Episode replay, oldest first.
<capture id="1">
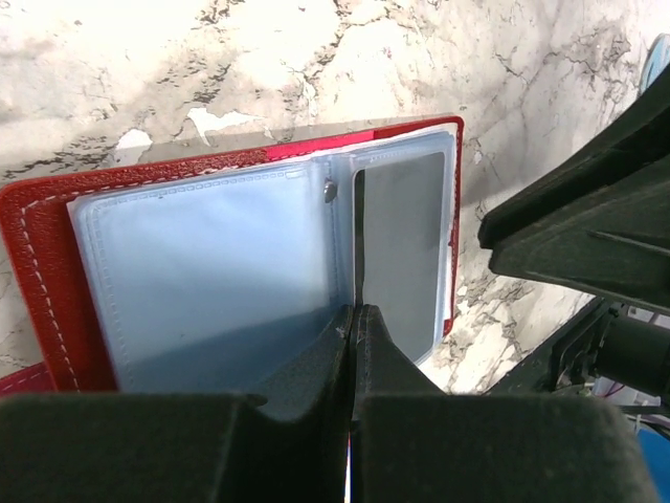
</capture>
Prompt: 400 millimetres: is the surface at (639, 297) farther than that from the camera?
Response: Nope.

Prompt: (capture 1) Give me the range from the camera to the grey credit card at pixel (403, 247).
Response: Approximately 163 millimetres.

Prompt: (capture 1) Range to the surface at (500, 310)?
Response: Approximately 265 millimetres.

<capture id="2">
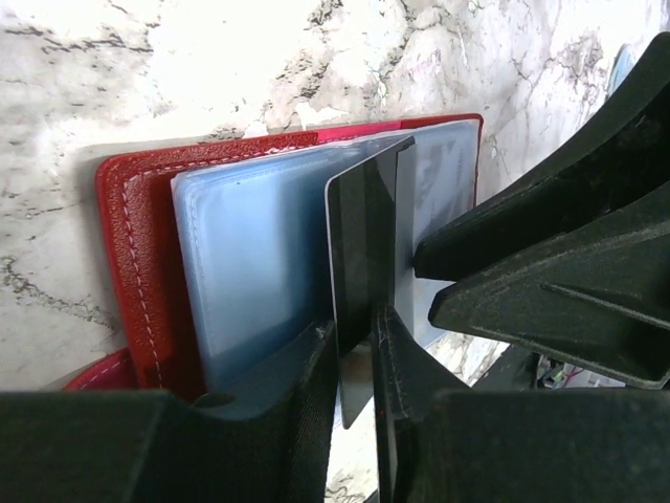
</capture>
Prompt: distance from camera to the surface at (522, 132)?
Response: Approximately 248 millimetres.

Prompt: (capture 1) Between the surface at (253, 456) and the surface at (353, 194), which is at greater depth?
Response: The surface at (353, 194).

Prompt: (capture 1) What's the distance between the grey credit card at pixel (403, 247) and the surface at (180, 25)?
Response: Approximately 96 millimetres.

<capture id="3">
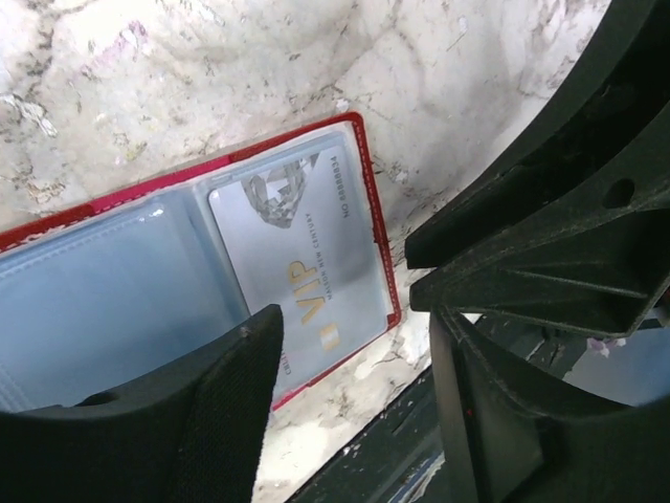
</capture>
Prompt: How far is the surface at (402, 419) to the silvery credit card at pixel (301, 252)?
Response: Approximately 131 millimetres.

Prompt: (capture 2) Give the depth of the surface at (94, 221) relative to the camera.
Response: Approximately 93 millimetres.

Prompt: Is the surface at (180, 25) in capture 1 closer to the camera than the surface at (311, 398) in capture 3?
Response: Yep.

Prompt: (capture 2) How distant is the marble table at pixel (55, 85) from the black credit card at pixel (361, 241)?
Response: Approximately 80 millimetres.

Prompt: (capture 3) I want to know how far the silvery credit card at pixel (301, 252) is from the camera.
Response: Approximately 175 millimetres.

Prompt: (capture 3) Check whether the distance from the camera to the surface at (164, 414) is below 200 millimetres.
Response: Yep.

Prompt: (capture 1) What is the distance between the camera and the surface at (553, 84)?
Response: Approximately 241 millimetres.

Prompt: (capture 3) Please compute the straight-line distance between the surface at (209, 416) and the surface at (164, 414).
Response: Approximately 18 millimetres.

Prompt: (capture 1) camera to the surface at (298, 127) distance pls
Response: Approximately 139 millimetres.

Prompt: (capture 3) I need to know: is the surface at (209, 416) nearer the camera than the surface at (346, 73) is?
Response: Yep.

